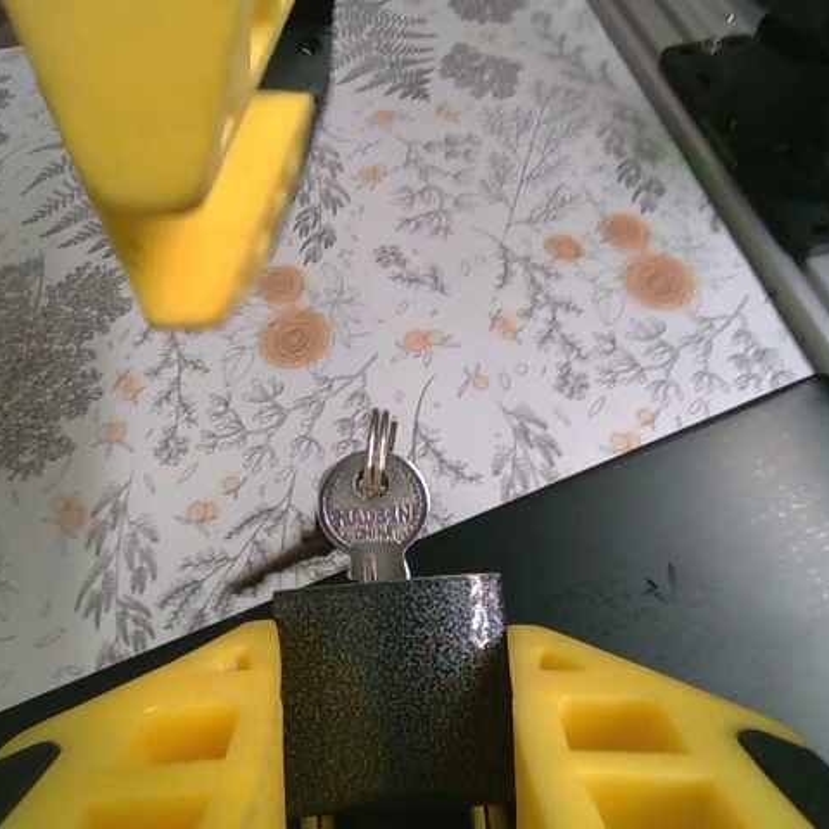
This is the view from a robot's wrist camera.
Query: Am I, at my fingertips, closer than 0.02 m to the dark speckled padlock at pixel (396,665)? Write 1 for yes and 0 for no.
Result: 1
